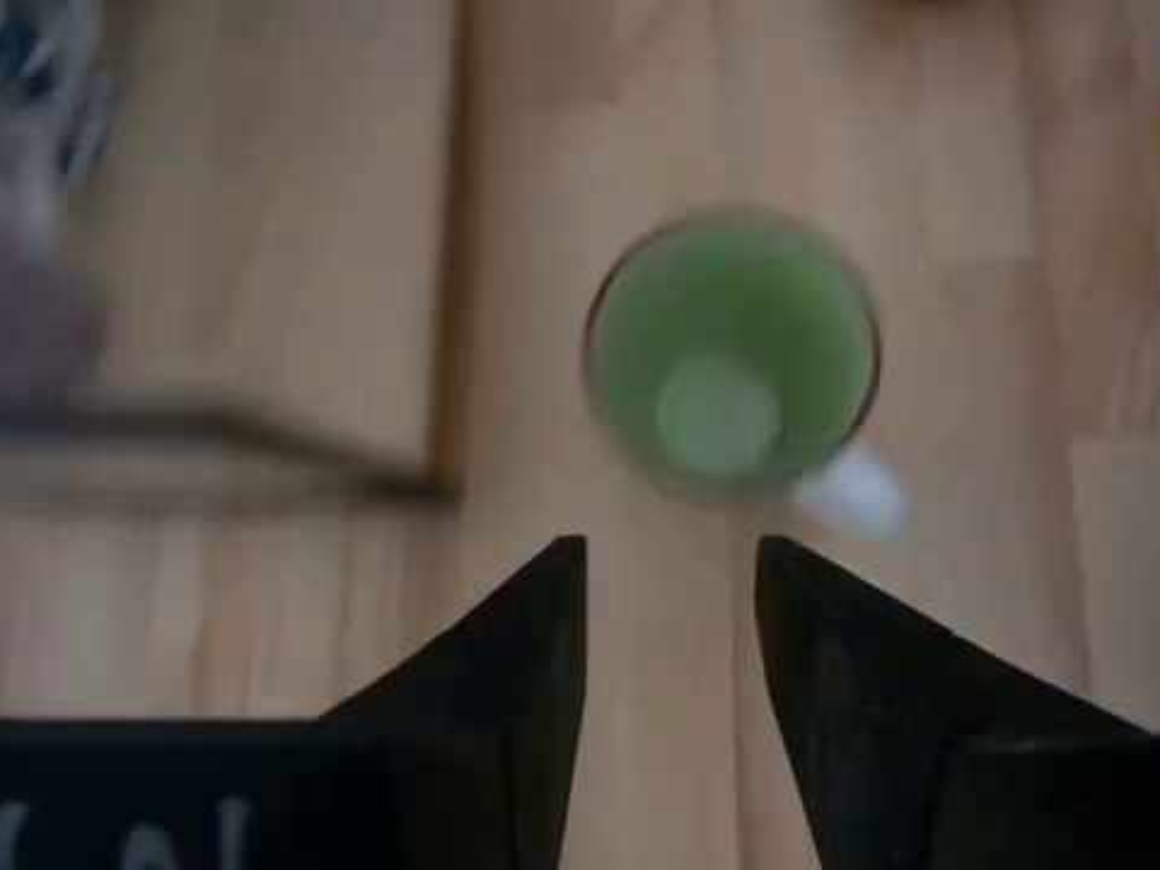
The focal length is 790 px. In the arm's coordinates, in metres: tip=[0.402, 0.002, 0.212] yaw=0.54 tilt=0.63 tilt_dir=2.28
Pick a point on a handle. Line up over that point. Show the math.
Handle: pixel (854, 494)
Where the gripper would land: (704, 633)
Error right in the picture ≈ 0.063 m
Error up in the picture ≈ 0.056 m
Picture right, in the arm's axes = (cos(yaw), sin(yaw)) = (cos(0.54), sin(0.54)) = (0.858, 0.514)
Picture up, in the arm's axes = (-sin(yaw), cos(yaw)) = (-0.514, 0.858)
Move = error right × picture right + error up × picture up = 0.063 × (0.858, 0.514) + 0.056 × (-0.514, 0.858) = (0.025, 0.080) m
Target = tip + move = (0.402, 0.002) + (0.025, 0.080) = (0.427, 0.082) m
Length of the move = √(0.025² + 0.080²) = 0.084 m
Lined up already (within 0.02 m)? 0.084 ≥ 0.02, so no
